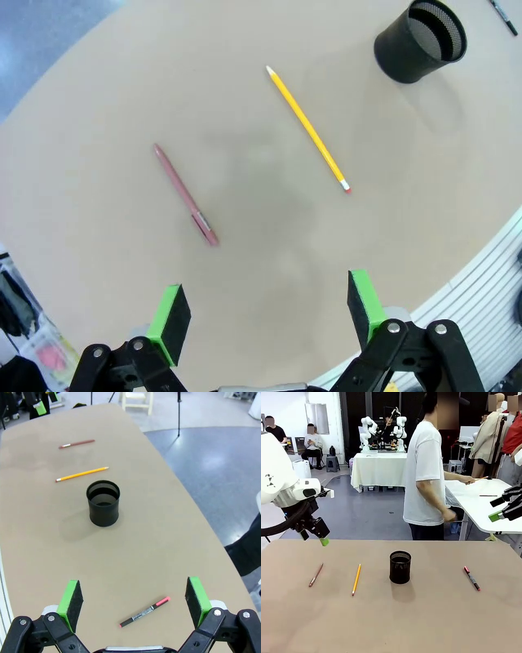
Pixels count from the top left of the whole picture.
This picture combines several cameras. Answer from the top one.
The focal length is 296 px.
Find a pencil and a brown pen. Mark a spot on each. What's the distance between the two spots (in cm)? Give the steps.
Pencil: pixel (309, 130), depth ~ 34.4 cm
Brown pen: pixel (186, 197), depth ~ 35.1 cm
Gap across the image ~ 16.9 cm
Depth gap = 35.1 - 34.4 = 0.7 cm
Total distance = sqrt(gap across the image**2 + depth gap**2) = sqrt(16.9**2 + 0.7**2) = 16.9 cm
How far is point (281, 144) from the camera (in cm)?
35.0
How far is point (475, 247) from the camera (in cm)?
37.3
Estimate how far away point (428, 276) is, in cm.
37.5
